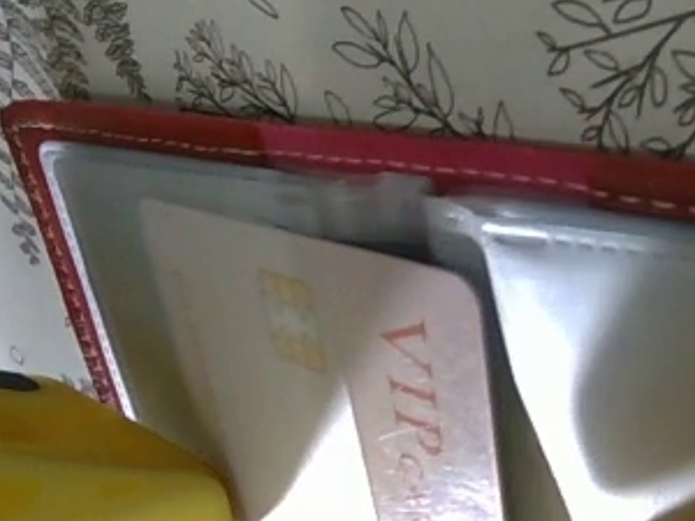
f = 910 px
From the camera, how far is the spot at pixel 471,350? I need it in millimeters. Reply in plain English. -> The spot at pixel 471,350 is at a depth of 86 millimeters.
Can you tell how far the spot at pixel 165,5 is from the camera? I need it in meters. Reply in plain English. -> From where the picture was taken, the spot at pixel 165,5 is about 0.112 meters away.
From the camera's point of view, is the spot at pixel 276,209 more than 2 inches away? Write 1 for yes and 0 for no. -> 1
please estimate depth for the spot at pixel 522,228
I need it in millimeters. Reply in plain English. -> The camera sees the spot at pixel 522,228 at a depth of 78 millimeters.
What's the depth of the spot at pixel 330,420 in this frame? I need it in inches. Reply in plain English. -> The depth of the spot at pixel 330,420 is 4.3 inches.
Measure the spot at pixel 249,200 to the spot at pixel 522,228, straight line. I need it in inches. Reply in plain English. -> Taking depth into account, the spot at pixel 249,200 and the spot at pixel 522,228 are 1.5 inches apart.
